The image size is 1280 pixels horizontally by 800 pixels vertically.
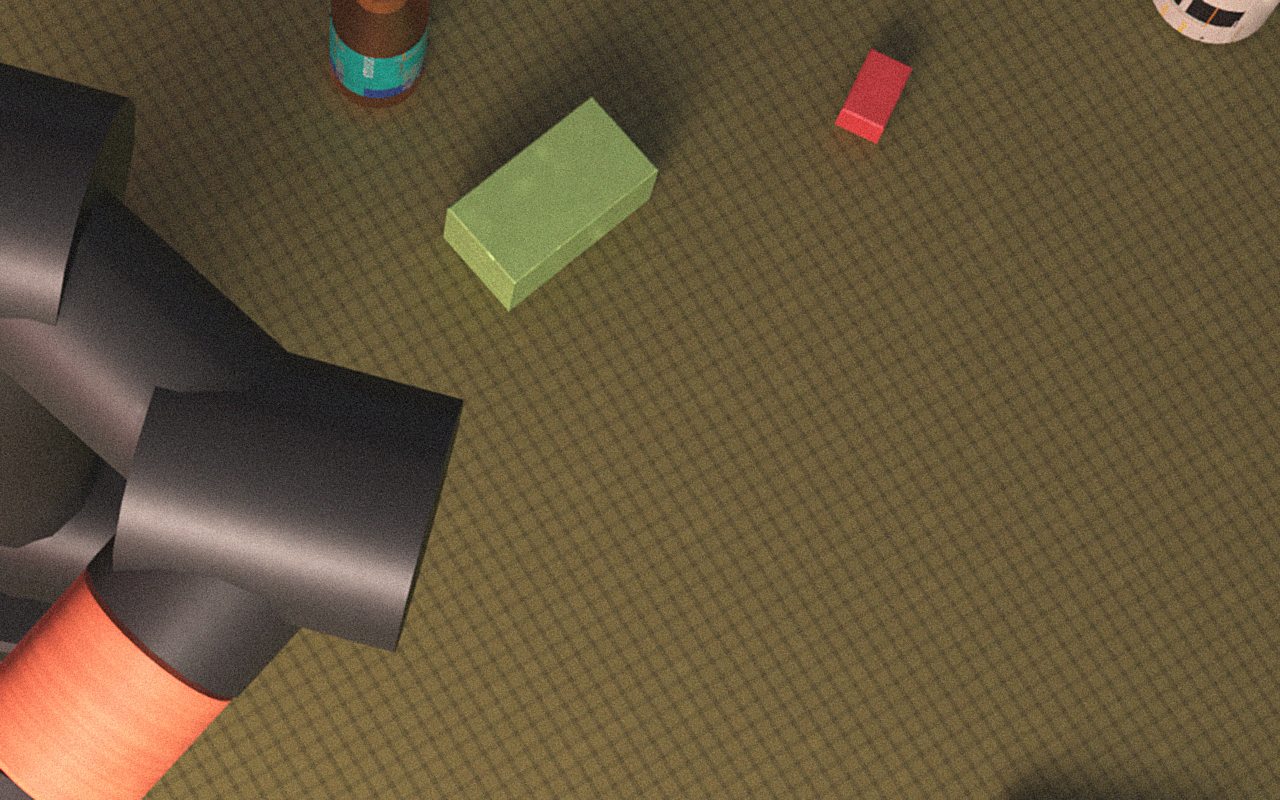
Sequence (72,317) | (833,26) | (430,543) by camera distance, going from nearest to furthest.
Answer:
(72,317) → (430,543) → (833,26)

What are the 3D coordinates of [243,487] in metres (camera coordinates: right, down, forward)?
(-0.140, 0.031, 1.097)

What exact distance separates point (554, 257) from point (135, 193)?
22.3 centimetres

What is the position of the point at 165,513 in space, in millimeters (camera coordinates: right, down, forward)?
(-167, 40, 1099)

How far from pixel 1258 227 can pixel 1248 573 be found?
0.194 meters

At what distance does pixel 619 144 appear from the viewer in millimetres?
1616

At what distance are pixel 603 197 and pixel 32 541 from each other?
35.8 centimetres

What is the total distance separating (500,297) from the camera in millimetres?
1627

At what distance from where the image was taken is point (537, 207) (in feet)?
5.254

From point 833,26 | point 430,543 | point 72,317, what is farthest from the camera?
point 833,26

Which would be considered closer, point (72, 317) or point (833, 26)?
point (72, 317)

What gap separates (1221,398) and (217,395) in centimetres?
72.2

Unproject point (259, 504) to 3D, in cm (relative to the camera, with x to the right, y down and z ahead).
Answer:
(-13.4, 3.7, 109.8)

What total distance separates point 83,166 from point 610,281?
586 millimetres

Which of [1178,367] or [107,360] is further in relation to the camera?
[1178,367]

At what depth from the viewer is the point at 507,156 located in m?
1.657

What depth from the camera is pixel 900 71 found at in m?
1.670

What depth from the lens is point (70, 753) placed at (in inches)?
44.18

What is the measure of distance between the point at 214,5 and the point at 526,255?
0.228 meters

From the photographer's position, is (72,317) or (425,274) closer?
(72,317)

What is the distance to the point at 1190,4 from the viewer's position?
1.682 metres

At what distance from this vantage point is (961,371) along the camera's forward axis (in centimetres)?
165.0

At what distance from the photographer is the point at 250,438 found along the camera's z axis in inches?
43.31
